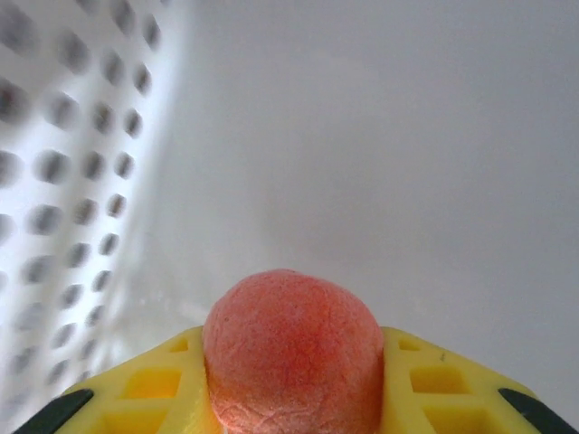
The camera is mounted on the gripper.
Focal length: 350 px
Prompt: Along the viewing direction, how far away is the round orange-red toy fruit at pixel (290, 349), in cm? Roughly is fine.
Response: 7 cm

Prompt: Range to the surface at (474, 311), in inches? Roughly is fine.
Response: 5 in

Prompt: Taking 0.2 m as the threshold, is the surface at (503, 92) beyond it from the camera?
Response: No

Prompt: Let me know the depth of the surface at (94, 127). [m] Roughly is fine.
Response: 0.10 m

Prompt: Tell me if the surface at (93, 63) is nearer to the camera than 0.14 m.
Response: Yes

